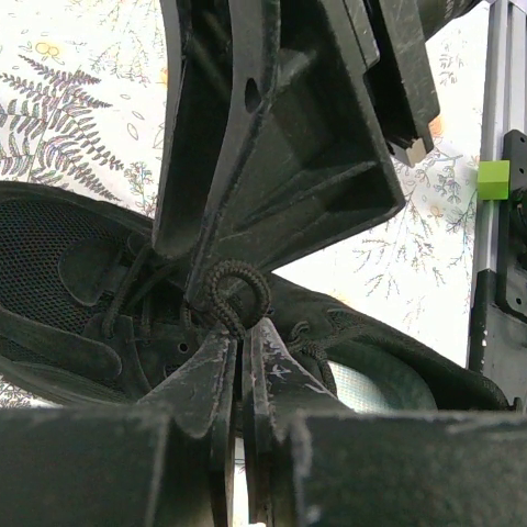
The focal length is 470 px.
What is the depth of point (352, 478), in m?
0.03
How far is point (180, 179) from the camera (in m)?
0.18
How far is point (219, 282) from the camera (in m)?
0.15
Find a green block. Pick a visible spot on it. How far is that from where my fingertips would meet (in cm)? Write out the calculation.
Where the fingertips would meet: at (246, 328), depth: about 14.9 cm
Green block: at (493, 179), depth: about 41.8 cm
Ahead = object depth - fingertip depth = 41.8 - 14.9 = 26.9 cm
Right of the fingertips: about 21.6 cm
Down from the fingertips: about -9.8 cm
Total distance = sqrt(ahead^2 + right^2 + down^2) = sqrt(26.9^2 + 21.6^2 + (-9.8)^2) = 35.9 cm
